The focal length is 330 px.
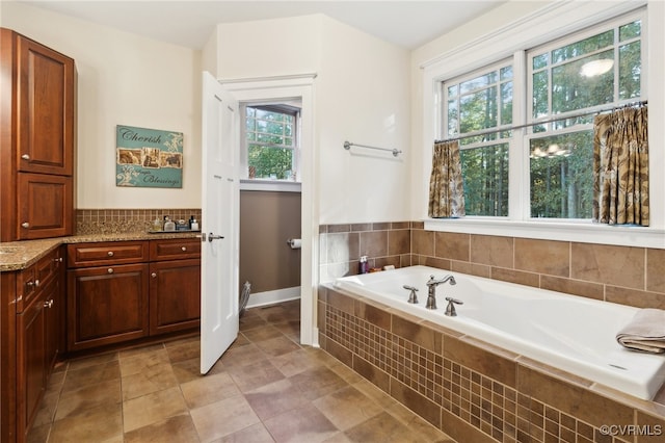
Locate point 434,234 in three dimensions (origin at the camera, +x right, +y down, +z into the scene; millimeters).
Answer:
(924, 117, 3016)

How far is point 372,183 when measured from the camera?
293 cm

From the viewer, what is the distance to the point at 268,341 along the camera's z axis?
2.68 meters

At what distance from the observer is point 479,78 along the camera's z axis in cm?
279

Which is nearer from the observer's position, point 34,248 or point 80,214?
point 34,248

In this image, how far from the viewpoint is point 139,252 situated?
8.21 ft

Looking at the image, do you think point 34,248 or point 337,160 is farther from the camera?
point 337,160

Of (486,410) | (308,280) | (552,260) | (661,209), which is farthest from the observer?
(308,280)

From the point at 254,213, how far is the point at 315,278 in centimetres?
131

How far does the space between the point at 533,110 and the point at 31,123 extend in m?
3.47

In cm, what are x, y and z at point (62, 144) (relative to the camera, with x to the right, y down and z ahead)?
(-195, -56, 241)

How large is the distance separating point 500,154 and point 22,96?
11.0 ft

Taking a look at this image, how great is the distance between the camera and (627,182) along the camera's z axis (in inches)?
73.0

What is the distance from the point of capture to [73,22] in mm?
2666

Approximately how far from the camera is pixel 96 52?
2.77m

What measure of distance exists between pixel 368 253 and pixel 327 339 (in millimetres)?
809

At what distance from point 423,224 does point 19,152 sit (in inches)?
120

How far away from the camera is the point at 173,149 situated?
10.2 ft

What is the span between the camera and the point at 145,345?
102 inches

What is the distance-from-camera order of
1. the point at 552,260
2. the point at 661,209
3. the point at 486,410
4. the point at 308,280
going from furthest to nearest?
the point at 308,280, the point at 552,260, the point at 661,209, the point at 486,410

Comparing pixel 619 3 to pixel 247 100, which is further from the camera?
pixel 247 100

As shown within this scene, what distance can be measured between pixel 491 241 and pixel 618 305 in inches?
33.4

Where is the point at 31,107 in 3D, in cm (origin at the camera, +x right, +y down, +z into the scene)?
(-199, -75, 221)
